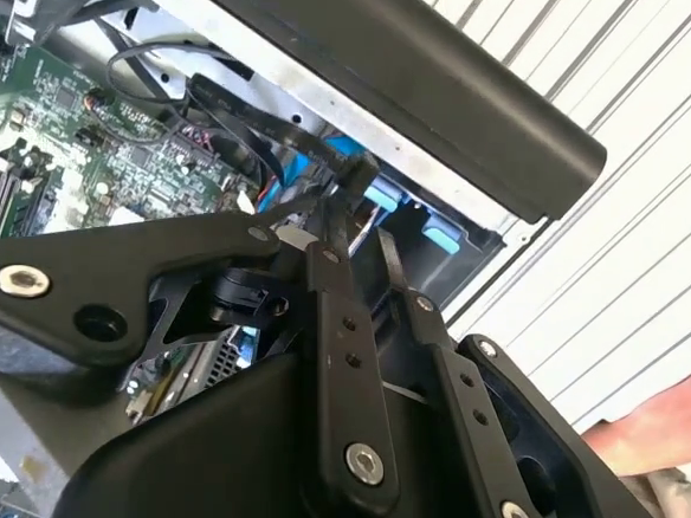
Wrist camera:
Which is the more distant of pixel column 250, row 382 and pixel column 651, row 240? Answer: pixel column 651, row 240
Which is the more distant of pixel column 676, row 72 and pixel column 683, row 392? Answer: pixel column 683, row 392
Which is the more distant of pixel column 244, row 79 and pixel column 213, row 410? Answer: pixel column 244, row 79
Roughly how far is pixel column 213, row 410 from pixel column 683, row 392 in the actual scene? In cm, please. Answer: 63.5 cm
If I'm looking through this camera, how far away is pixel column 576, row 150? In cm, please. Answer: 17.0 cm
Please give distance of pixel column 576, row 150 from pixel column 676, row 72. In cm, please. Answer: 20.7 cm
